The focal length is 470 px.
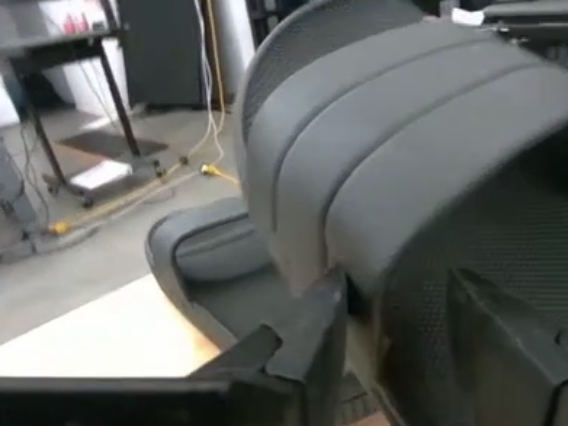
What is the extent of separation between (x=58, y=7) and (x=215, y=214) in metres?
3.399

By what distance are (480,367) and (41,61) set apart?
3433mm

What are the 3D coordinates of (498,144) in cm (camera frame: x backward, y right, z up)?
(-9.0, 4.4, 1.4)

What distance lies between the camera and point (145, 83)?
4.817 meters

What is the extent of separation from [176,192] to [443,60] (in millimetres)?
3131

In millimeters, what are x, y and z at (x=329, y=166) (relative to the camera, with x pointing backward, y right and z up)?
(-109, 11, 11)

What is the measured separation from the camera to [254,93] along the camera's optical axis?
14.0cm

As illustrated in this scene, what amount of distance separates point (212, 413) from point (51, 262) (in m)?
2.831

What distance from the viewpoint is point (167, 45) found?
4.592 m

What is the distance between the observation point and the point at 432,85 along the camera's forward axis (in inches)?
4.28

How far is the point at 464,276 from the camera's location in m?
0.092

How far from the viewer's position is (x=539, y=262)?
116 mm

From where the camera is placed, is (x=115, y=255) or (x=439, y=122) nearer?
(x=439, y=122)

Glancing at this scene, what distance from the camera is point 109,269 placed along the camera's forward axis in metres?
2.413

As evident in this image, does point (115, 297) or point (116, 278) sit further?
point (116, 278)

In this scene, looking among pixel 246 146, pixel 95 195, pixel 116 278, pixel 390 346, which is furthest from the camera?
pixel 95 195

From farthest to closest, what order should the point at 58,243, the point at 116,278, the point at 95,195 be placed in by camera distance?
the point at 95,195
the point at 58,243
the point at 116,278

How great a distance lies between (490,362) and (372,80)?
73mm

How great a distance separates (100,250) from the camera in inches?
102.97

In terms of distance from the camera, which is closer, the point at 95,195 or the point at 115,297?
the point at 115,297

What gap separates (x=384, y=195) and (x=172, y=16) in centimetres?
484.2

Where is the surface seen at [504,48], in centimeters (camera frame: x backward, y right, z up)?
(-11.7, 5.8, 4.4)

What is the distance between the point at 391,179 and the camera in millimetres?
98
